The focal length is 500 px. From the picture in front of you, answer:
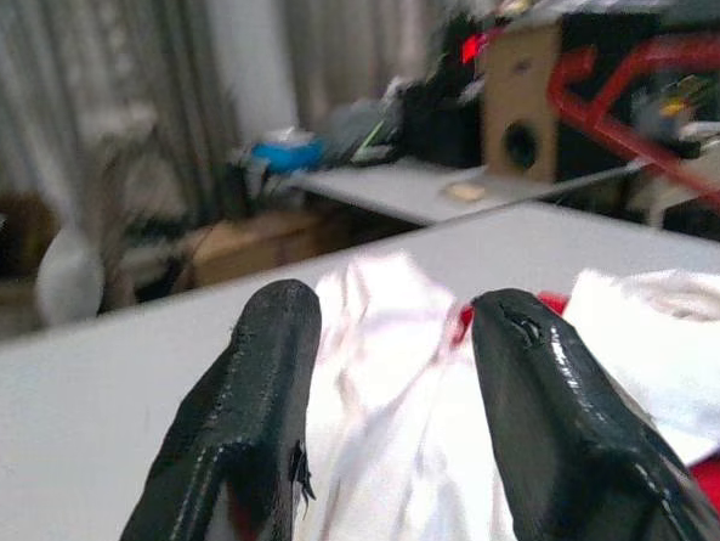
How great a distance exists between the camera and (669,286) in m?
0.493

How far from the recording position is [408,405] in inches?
12.74

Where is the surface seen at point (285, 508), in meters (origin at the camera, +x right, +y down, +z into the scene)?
(-0.011, 0.035, 0.073)

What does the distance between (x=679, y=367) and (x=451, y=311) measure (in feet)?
0.695

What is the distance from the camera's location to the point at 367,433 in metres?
0.301

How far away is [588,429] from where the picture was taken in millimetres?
61

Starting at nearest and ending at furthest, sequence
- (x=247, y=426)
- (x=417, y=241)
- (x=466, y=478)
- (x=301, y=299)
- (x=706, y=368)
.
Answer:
(x=247, y=426) < (x=301, y=299) < (x=466, y=478) < (x=706, y=368) < (x=417, y=241)

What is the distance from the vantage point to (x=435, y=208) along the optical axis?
0.993m

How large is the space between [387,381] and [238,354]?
276 mm

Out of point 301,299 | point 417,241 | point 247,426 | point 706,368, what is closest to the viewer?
point 247,426

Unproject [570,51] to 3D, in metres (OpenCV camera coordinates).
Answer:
(0.404, -0.421, 0.951)

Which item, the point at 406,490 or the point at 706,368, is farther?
the point at 706,368

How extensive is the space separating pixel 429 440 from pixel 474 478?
0.034 m

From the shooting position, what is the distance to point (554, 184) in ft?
3.439

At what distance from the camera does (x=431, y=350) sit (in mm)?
384

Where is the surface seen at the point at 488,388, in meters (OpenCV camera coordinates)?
(0.024, 0.022, 0.095)

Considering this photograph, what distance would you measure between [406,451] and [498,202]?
76.3cm

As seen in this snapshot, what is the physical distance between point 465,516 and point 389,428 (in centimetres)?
6.4

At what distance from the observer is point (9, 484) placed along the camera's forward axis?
1.351 ft

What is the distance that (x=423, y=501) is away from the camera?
0.917ft

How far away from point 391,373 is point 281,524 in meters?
0.278

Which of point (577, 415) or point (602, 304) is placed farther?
point (602, 304)

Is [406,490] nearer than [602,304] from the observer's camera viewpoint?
Yes
